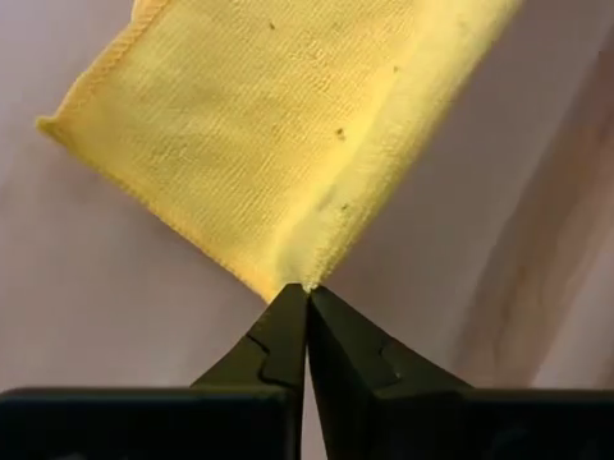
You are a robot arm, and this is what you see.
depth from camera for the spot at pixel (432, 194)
Roughly 17.0 cm from the viewpoint.
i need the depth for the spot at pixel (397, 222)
Its depth is about 16.7 cm.
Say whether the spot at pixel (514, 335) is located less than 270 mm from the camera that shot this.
yes
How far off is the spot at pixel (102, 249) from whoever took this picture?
The depth is 14.7 cm.
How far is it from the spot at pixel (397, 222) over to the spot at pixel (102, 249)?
About 11.3 cm.
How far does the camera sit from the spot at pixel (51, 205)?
Somewhere near 14.3 cm.
